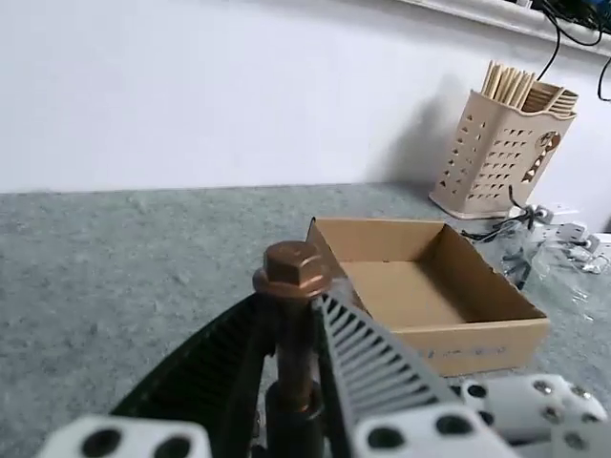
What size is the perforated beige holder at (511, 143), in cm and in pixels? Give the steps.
Actual size ≈ 14.9 cm
Edges: (476, 218), (520, 111)
Apparent size = sqrt((520 - 476)^2 + (218 - 111)^2) = 116 px
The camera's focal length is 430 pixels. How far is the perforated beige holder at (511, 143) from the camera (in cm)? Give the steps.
Distance from the camera = focal length * actual size / apparent size = 430 * 14.9 / 116 = 55.2 cm
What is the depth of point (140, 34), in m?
0.391
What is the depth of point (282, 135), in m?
0.517
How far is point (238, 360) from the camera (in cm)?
9.7
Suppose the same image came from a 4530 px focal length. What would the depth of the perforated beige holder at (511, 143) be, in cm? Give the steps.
Distance from the camera = focal length * actual size / apparent size = 4530 * 14.9 / 116 = 581.9 cm
